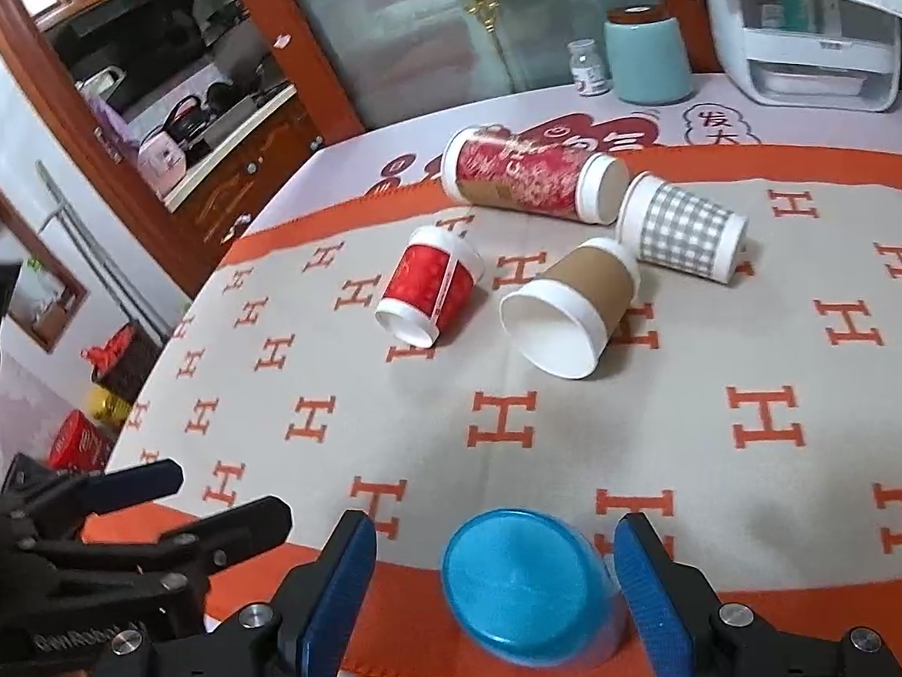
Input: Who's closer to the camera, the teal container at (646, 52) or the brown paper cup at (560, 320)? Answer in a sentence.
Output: The nearer one is the brown paper cup.
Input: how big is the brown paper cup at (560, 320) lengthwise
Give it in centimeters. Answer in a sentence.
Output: It's 10.2 centimetres long.
